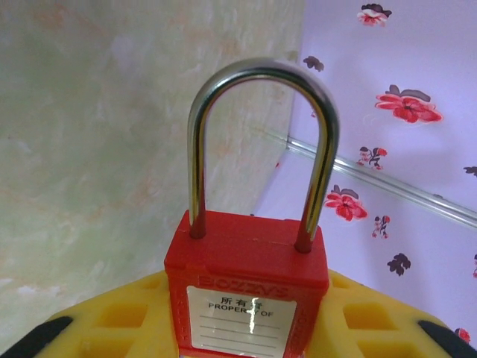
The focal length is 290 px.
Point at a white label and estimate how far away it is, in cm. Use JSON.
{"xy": [246, 326], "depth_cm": 7.9}
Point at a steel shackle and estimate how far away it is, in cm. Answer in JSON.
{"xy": [287, 74], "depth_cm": 6.1}
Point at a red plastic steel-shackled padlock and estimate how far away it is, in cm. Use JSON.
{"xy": [247, 290], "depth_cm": 7.2}
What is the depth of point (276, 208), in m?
0.813
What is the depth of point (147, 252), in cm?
29.9
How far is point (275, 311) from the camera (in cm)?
7.5
